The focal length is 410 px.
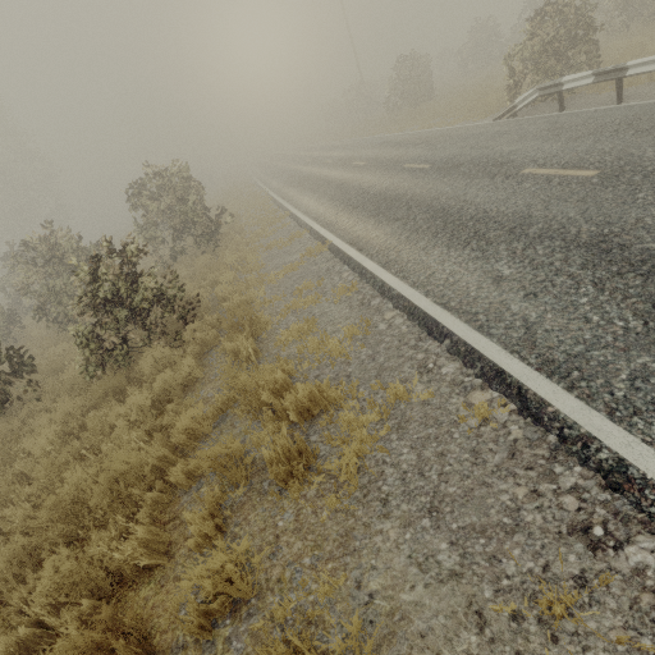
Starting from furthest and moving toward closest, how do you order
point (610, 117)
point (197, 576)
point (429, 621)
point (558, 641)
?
point (610, 117) → point (197, 576) → point (429, 621) → point (558, 641)

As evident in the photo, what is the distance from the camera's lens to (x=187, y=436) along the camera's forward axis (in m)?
5.16

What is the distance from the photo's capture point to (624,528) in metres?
2.60

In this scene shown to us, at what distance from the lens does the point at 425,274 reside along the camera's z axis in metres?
6.45

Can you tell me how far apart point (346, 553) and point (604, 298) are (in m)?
3.51

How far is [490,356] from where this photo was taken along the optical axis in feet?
14.0

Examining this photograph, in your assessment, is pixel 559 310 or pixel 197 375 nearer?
pixel 559 310

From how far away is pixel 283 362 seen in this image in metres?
5.88

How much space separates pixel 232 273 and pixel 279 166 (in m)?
27.0

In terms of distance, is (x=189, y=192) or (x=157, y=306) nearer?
(x=157, y=306)

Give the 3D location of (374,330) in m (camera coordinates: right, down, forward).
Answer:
(0.66, 0.06, 5.94)

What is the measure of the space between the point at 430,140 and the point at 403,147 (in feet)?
3.91

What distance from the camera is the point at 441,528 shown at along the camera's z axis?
301cm

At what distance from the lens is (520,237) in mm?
6137

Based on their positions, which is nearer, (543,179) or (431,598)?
(431,598)

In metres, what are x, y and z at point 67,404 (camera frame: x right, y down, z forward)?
(-4.74, 1.41, 7.10)

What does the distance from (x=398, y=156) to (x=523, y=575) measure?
15.3 meters

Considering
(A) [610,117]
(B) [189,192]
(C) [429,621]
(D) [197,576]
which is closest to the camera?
(C) [429,621]

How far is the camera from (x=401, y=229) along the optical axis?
28.3 feet

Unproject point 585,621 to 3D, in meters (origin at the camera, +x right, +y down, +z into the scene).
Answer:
(1.43, 1.64, 2.27)

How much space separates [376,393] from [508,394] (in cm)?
140

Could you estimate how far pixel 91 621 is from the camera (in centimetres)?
348
